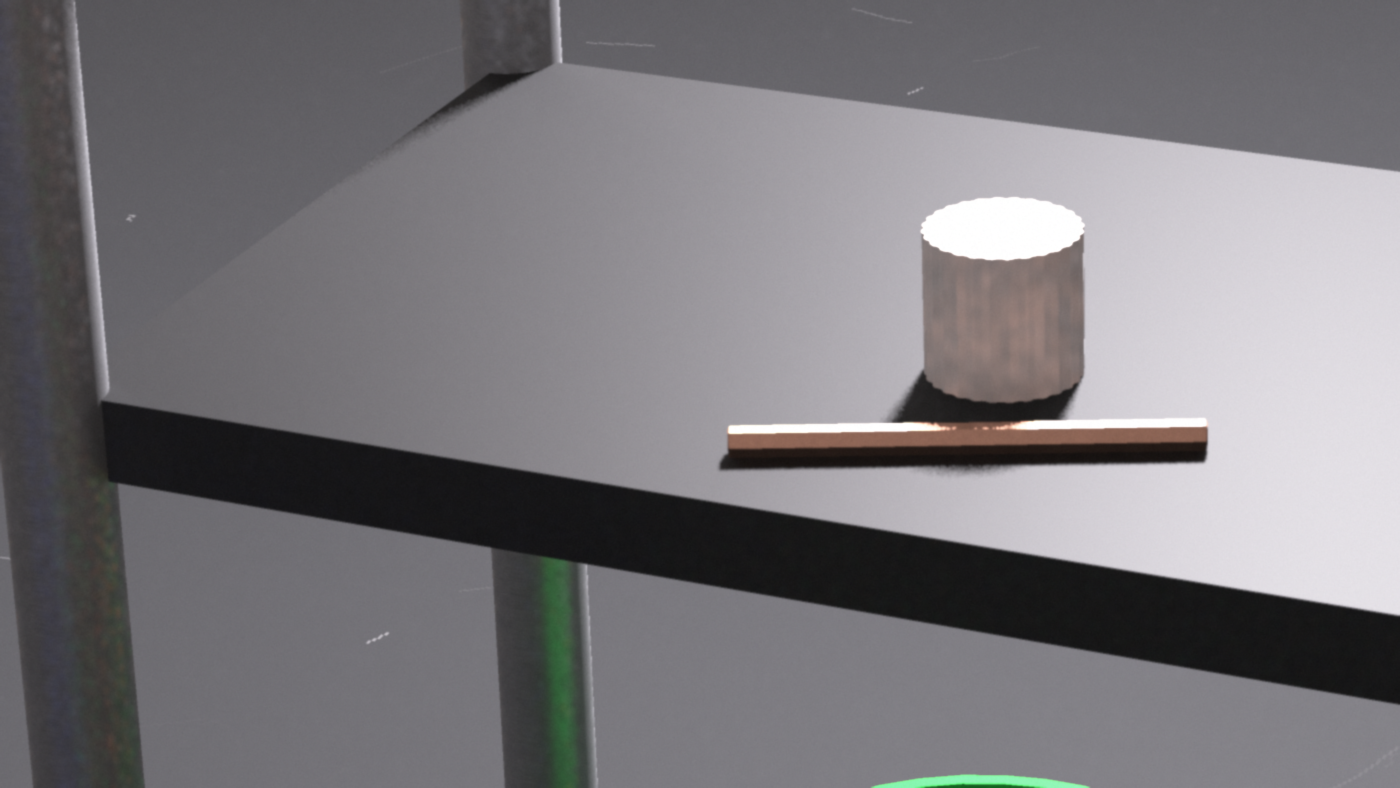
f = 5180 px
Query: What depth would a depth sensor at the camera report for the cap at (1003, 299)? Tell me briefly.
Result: It's about 82.9 cm away.
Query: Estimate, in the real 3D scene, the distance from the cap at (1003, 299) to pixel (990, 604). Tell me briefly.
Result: Approximately 6.1 cm.
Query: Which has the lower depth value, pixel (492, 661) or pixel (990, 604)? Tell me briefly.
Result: Pixel (990, 604) is nearer.
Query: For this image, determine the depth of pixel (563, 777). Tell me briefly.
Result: Close to 104.5 cm.
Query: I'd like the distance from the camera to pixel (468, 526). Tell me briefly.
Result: Depth: 82.8 cm.
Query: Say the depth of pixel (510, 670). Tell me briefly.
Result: 103.8 cm or so.
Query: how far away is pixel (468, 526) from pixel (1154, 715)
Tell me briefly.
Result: My estimate is 41.0 cm.
